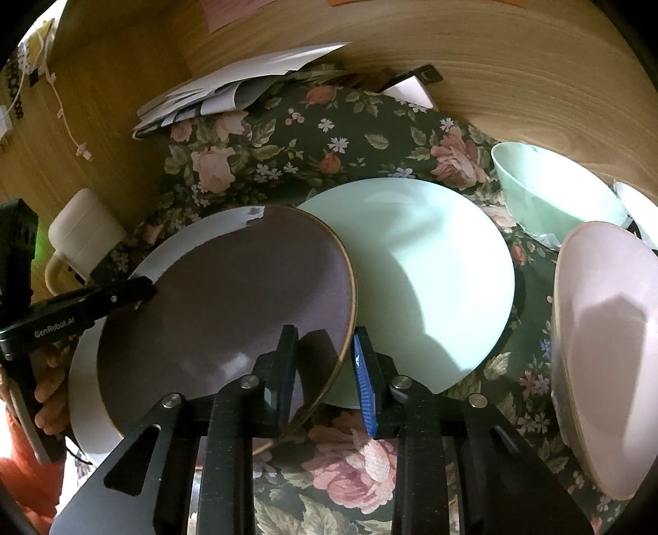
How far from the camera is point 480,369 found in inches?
4.34

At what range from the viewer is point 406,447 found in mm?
51

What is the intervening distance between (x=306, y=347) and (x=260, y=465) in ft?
0.239

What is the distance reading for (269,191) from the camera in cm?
24.2

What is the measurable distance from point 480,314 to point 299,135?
18.5cm

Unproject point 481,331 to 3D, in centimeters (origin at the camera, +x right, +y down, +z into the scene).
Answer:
(8.6, 3.2, 11.5)

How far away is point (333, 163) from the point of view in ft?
0.659

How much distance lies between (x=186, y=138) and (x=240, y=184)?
0.266 ft

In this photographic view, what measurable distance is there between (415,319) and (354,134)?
14.5 cm

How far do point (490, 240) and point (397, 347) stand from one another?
0.096 metres

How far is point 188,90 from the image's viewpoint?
0.164 meters

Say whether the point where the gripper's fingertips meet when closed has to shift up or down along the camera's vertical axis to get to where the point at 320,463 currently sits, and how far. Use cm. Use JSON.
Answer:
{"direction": "down", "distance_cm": 5.8}

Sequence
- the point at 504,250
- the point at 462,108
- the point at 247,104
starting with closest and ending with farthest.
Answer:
the point at 504,250 < the point at 247,104 < the point at 462,108

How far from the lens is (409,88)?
0.164 meters

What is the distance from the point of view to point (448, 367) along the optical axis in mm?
112

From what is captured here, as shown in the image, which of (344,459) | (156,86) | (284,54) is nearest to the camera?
(344,459)

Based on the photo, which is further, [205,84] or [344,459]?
[205,84]

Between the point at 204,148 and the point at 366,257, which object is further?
the point at 204,148

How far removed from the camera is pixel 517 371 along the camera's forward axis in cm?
10.0

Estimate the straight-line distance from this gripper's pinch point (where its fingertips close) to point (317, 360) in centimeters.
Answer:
1.9

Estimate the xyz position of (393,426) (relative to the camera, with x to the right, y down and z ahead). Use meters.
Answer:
(0.021, 0.046, 0.063)

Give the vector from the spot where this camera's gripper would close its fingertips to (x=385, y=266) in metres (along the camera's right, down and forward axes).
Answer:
(0.044, -0.041, 0.045)

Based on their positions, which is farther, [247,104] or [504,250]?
[247,104]

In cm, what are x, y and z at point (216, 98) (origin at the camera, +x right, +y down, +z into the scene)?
(-7.9, -13.3, 15.0)

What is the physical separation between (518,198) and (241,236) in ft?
0.735

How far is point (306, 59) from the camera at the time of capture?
0.437ft

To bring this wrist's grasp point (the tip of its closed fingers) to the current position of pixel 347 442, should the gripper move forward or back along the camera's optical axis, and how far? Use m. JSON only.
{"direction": "back", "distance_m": 0.023}
